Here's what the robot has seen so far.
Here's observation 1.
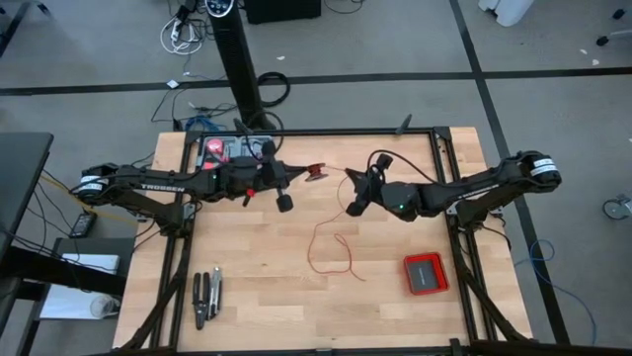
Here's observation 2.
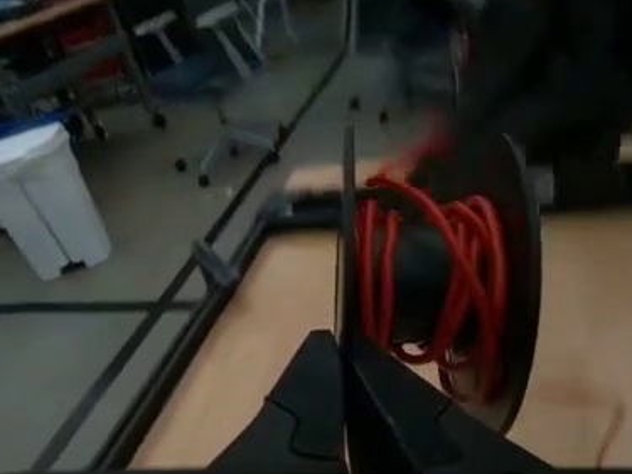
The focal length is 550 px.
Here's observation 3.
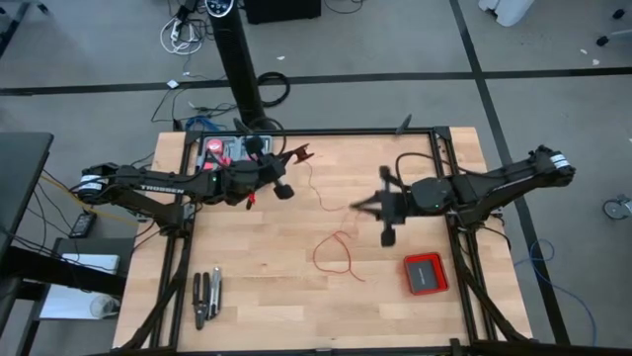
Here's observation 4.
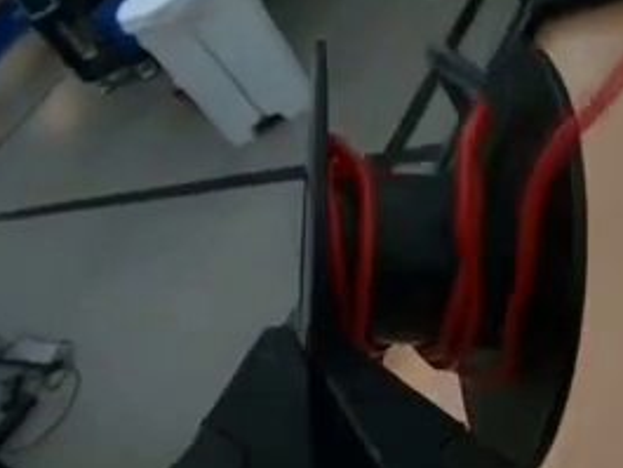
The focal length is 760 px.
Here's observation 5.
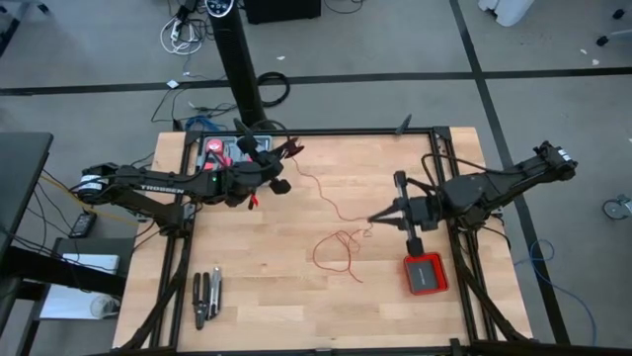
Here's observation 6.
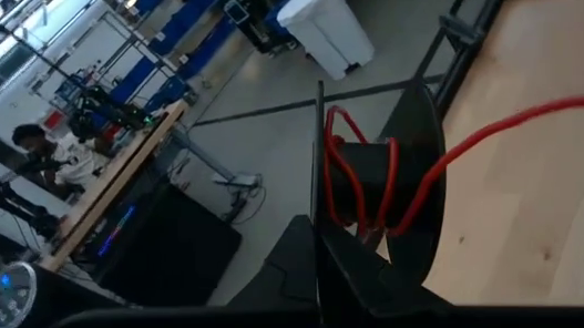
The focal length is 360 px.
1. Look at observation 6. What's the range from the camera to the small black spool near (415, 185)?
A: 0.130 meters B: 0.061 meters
A
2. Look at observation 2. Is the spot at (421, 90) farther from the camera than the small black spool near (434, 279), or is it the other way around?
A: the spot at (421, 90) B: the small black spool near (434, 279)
A
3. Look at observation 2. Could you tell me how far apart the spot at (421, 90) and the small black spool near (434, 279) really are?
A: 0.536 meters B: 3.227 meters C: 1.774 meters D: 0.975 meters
B
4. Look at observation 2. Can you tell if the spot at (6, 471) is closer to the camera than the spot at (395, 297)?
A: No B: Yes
A
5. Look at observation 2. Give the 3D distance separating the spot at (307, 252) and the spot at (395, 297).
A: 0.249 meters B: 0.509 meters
B
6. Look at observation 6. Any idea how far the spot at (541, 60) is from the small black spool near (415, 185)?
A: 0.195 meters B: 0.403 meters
B
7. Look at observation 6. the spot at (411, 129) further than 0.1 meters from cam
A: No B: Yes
B
